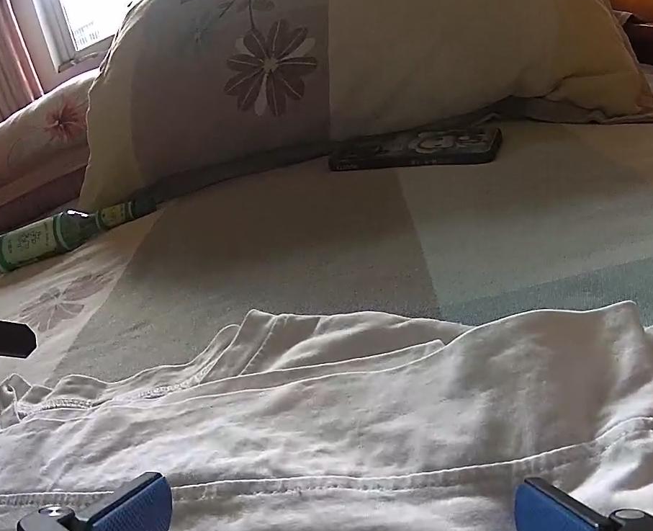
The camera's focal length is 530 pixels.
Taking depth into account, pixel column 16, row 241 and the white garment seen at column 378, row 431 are 585 millimetres apart.
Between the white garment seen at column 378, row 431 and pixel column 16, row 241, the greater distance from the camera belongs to pixel column 16, row 241.
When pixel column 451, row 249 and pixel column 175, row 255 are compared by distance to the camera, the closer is pixel column 451, row 249.
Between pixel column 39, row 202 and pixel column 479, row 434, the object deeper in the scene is pixel column 39, row 202.
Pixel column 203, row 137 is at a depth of 587 millimetres.
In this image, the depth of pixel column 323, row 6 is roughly 542 millimetres.
